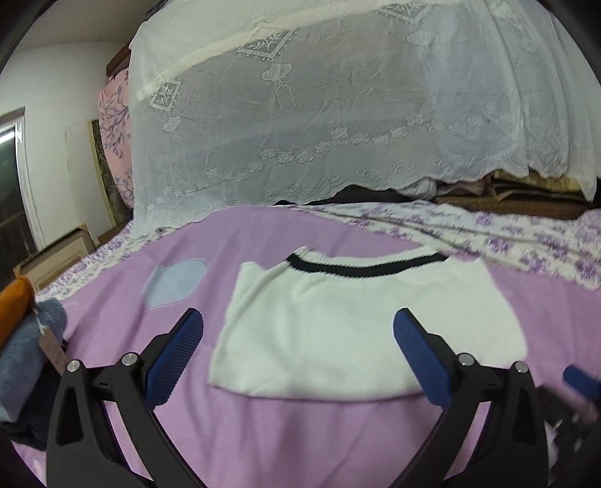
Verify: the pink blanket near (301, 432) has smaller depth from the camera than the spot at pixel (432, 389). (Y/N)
N

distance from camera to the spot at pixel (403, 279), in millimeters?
Somewhere near 304 mm.

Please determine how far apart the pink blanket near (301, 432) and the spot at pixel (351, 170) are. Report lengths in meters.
About 0.636 m.

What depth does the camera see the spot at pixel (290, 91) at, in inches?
Somewhere near 22.5 in.

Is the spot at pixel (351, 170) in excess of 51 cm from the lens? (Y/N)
Y

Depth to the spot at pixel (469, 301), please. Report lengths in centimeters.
I'd say 22.9 cm.

